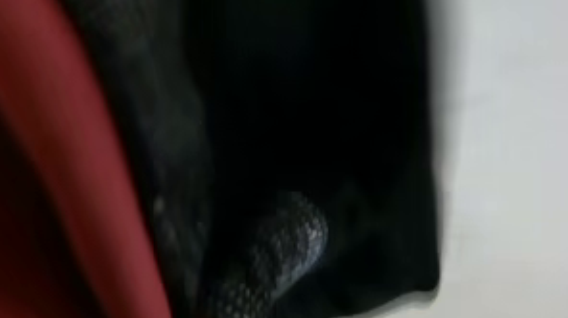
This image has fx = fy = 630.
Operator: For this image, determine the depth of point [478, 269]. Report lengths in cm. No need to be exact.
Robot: 44
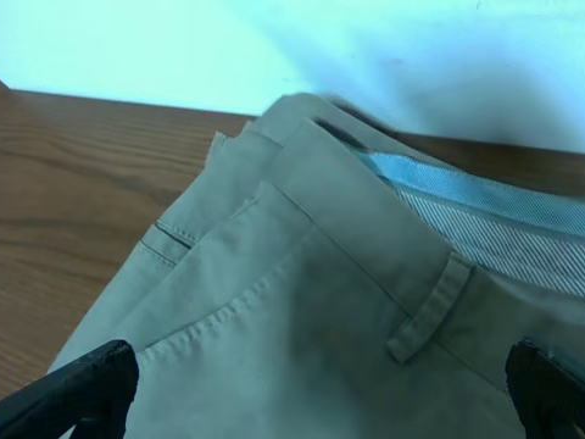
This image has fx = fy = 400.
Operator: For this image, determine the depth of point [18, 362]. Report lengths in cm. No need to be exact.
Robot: 27
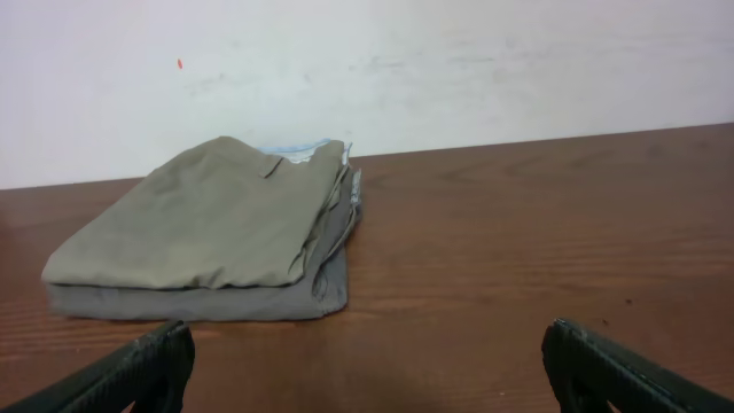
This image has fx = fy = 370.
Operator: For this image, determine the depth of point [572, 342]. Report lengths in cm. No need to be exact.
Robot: 8
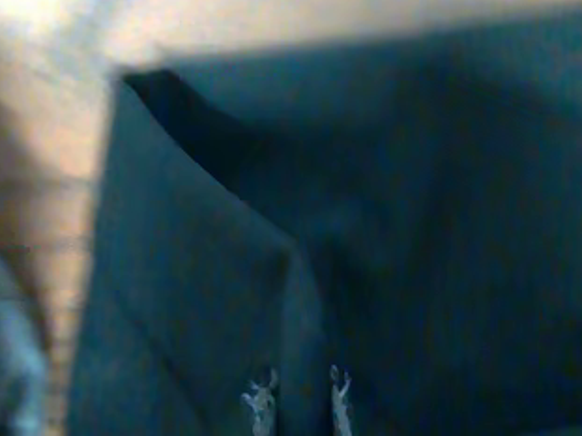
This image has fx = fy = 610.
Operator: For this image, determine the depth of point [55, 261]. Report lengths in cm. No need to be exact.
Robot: 16
